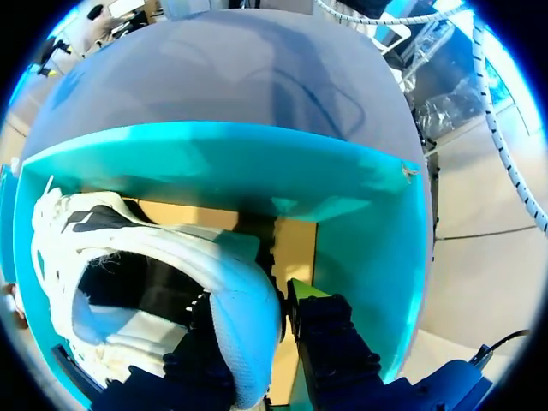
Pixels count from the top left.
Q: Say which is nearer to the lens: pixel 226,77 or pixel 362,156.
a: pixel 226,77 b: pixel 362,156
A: b
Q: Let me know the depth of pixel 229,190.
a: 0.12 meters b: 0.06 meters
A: a
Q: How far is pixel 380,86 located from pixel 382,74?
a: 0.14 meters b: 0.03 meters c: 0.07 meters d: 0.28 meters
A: c
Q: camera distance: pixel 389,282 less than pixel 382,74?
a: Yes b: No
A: a
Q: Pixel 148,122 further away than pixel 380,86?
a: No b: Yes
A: a
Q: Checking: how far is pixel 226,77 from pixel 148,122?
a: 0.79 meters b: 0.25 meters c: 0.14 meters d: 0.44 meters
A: c
